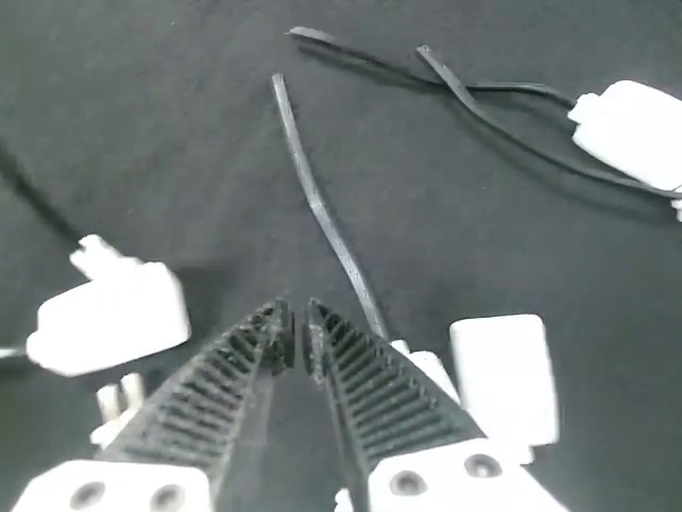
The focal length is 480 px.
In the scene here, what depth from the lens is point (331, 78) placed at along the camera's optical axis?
22.0cm

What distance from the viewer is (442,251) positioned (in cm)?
20.9

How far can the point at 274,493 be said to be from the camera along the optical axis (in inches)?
7.57

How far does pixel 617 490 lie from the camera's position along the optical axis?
19.6cm

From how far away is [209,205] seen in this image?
210mm

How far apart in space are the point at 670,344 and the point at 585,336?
0.037m

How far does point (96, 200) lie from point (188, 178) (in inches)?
1.56

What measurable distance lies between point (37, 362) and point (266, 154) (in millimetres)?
127

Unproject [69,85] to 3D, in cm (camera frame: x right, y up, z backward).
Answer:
(-11.8, 7.2, -21.6)

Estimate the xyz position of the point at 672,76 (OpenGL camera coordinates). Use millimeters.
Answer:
(158, 80, -225)

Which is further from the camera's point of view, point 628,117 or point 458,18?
point 458,18

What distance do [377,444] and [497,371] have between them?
0.113 metres

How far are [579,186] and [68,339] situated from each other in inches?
8.58

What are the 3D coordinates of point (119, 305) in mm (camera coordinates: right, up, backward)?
(-79, -21, -180)

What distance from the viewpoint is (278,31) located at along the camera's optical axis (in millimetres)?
223

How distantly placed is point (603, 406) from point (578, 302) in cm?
4.4

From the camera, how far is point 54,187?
20.9cm

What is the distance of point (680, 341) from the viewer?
0.675 ft

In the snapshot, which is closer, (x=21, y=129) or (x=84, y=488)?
(x=84, y=488)

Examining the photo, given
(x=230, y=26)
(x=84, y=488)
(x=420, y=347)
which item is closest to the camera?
(x=84, y=488)

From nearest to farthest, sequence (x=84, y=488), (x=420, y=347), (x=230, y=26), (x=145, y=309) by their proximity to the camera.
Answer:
(x=84, y=488)
(x=145, y=309)
(x=420, y=347)
(x=230, y=26)

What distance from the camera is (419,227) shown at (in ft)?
0.691

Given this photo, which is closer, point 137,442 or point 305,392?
point 137,442
